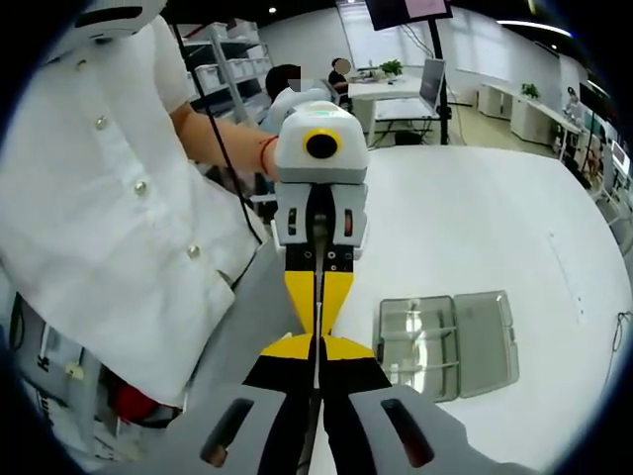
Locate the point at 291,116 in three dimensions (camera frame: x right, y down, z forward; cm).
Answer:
(-1.9, -9.1, 13.1)

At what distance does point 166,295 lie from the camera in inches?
5.80

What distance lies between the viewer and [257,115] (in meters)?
1.864

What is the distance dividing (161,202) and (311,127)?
0.145 metres

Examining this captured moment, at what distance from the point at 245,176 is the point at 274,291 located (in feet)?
2.924

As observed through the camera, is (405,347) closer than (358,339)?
Yes

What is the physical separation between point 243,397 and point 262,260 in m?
0.237

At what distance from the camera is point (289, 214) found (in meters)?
0.166

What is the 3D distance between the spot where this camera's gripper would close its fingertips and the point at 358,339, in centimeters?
21.1

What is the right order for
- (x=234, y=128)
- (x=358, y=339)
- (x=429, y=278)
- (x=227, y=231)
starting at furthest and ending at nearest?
(x=429, y=278)
(x=358, y=339)
(x=234, y=128)
(x=227, y=231)

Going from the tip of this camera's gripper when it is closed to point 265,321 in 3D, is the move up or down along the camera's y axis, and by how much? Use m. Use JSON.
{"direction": "down", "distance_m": 0.047}

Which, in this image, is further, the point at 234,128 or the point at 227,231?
the point at 234,128

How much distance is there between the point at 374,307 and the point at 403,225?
20.3 centimetres

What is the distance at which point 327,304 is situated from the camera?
0.444 ft

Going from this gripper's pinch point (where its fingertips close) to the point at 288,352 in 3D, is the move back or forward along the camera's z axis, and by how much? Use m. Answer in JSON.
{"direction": "back", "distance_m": 0.037}

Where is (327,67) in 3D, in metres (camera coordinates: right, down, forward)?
(0.219, -3.647, 3.244)

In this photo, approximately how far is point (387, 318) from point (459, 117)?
4.145m

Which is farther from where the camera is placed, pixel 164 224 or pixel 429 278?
pixel 429 278

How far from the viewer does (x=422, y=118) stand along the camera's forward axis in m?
0.615

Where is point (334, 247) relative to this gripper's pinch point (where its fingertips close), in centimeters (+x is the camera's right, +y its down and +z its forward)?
(0.9, -5.8, 2.8)

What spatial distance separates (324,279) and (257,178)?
1.010 meters

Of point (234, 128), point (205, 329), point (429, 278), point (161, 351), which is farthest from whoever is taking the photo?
point (429, 278)

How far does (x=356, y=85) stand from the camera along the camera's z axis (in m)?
2.153

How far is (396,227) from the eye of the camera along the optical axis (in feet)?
1.443

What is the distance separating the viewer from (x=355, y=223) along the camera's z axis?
6.39 inches

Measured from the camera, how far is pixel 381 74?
2.171m

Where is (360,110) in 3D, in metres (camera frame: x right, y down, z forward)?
(0.525, -1.609, 2.149)
